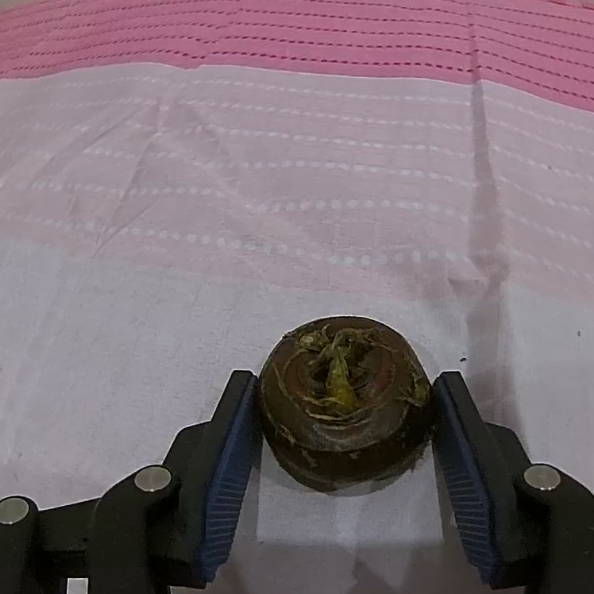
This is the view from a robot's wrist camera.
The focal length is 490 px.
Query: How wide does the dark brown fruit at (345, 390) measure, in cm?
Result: 4 cm
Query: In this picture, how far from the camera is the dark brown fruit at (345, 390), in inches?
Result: Maybe 4 in.
